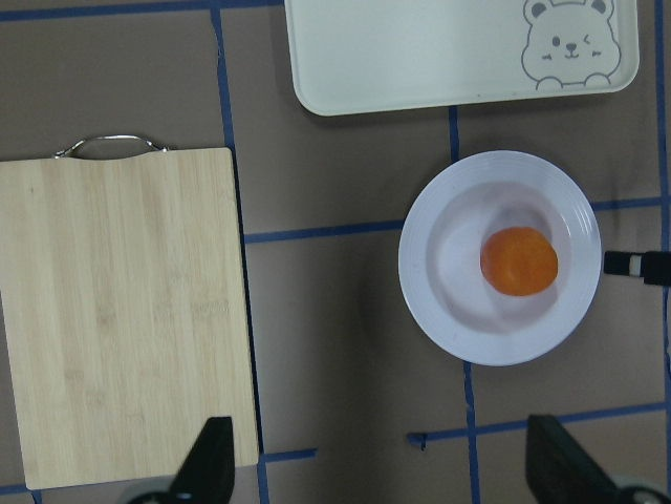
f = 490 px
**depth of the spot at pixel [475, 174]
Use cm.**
About 50 cm.

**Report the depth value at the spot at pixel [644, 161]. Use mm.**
About 552 mm from the camera.

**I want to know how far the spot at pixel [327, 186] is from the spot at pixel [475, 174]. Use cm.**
~15 cm

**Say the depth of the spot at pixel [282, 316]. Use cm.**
Roughly 53 cm.

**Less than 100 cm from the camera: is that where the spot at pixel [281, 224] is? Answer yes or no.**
Yes.

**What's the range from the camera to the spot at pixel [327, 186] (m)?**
Its depth is about 0.52 m.

